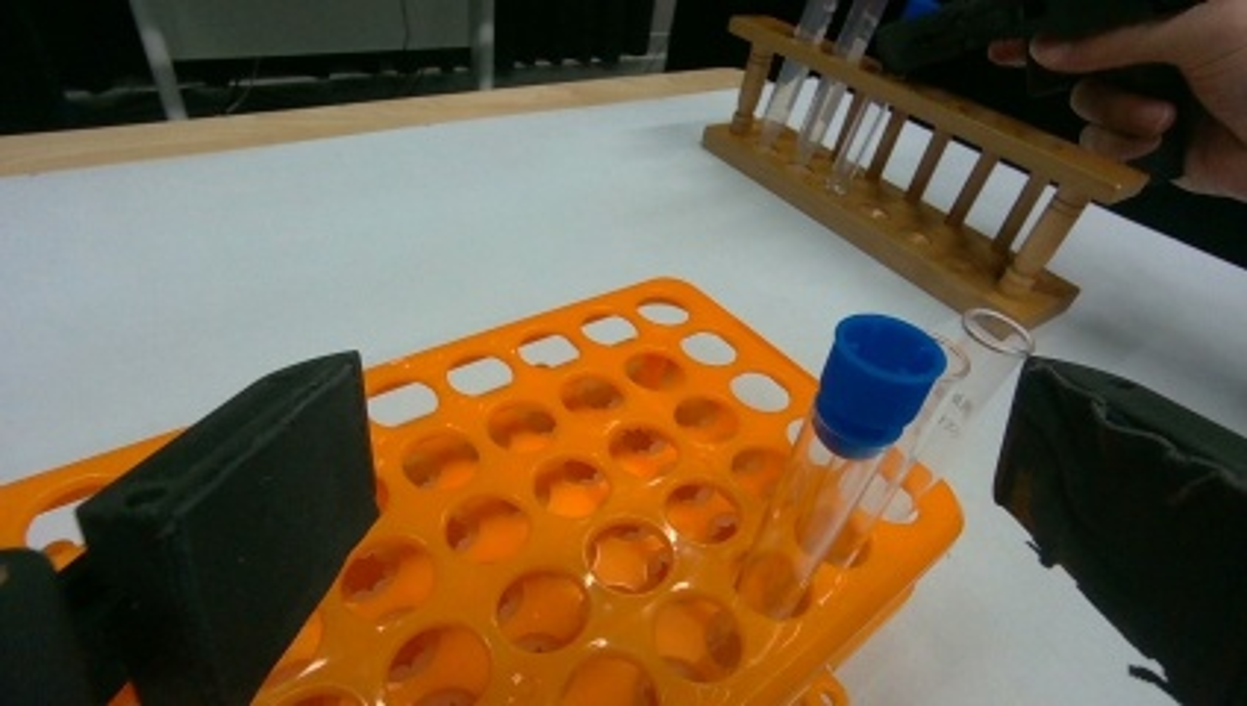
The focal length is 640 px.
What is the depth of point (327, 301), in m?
0.266
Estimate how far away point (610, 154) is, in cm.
41.9
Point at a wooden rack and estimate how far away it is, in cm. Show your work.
Position in the image: (974, 272)
Endpoints: (873, 257), (942, 92)
Size in the image = sqrt((942 - 873)**2 + (257 - 92)**2) = 179 px
Actual size ~ 9.0 cm
Depth = focal length * actual size / size in the image = 640 * 9.0 / 179 = 32.2 cm
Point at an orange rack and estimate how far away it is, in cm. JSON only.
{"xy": [583, 433], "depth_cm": 16.5}
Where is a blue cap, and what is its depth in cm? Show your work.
Position in the image: (880, 398)
Endpoints: (829, 445), (906, 323)
Size in the image = sqrt((906 - 829)**2 + (445 - 323)**2) = 144 px
Actual size ~ 2.2 cm
Depth = focal length * actual size / size in the image = 640 * 2.2 / 144 = 9.8 cm
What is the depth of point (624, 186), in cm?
38.6
